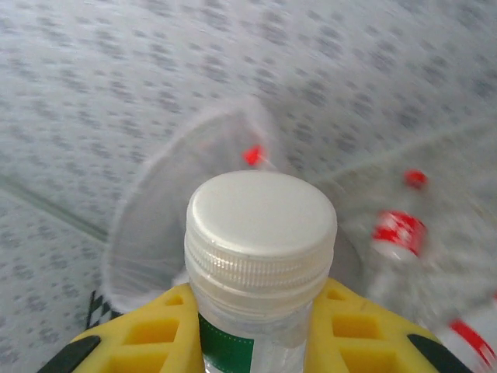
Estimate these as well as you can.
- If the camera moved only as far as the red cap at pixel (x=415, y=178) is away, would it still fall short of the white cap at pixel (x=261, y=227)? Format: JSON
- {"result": "no"}
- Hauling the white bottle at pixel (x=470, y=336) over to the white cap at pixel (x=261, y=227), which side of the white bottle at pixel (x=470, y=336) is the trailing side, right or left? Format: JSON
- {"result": "right"}
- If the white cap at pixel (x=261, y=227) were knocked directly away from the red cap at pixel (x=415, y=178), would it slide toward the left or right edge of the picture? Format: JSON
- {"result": "left"}
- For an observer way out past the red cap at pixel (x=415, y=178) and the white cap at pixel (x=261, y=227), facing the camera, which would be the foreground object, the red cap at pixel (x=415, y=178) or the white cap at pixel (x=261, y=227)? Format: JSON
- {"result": "the red cap"}
